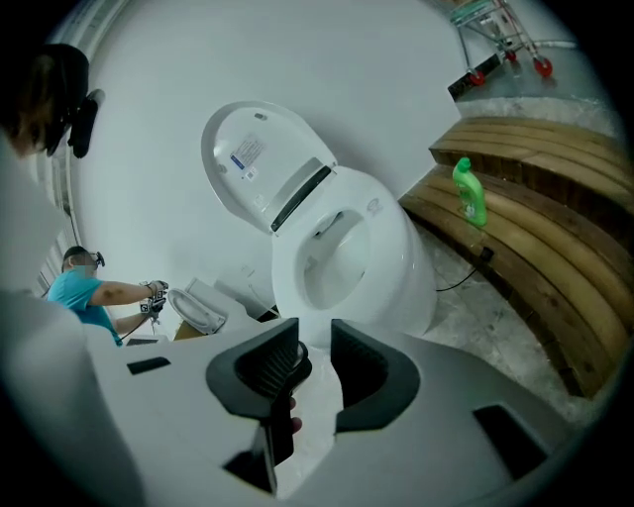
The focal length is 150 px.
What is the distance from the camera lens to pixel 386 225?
221 millimetres

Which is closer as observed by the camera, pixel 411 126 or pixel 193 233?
pixel 411 126

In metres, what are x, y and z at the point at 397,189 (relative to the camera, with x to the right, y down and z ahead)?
(0.426, -0.318, 0.681)

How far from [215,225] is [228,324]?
0.616 m

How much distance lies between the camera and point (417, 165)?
2.039ft

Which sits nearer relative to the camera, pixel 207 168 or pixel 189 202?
pixel 207 168

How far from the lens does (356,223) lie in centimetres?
49.5

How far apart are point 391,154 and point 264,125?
57.5 centimetres

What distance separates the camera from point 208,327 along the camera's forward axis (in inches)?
34.27

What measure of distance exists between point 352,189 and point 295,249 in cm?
23.4

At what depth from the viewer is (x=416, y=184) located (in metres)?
0.672

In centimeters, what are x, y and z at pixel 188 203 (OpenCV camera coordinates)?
(-66.3, -25.4, 63.8)

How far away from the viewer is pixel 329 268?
0.533m

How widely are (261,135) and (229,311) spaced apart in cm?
102.1

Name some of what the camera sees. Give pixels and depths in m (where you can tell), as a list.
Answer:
- person (85, 292)
- open bowl (347, 258): 0.552 m

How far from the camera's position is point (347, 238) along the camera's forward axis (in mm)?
532

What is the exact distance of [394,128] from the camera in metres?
0.531

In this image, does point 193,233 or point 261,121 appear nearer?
point 261,121
